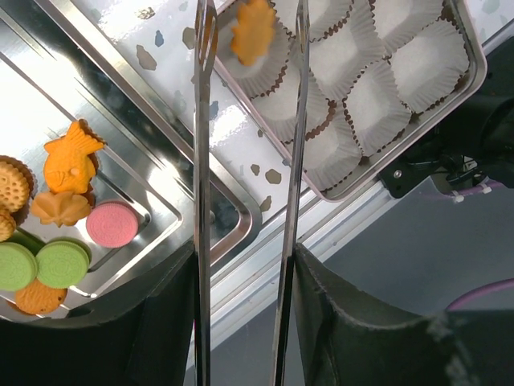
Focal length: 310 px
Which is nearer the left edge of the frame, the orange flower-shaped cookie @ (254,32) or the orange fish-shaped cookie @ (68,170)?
the orange fish-shaped cookie
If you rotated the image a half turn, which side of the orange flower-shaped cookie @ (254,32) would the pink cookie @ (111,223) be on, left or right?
right
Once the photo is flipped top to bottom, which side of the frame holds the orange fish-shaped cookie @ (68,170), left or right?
left
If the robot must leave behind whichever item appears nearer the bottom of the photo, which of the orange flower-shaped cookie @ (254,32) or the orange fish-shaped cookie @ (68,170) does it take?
the orange flower-shaped cookie
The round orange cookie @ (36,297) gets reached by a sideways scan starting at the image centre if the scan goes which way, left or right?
left
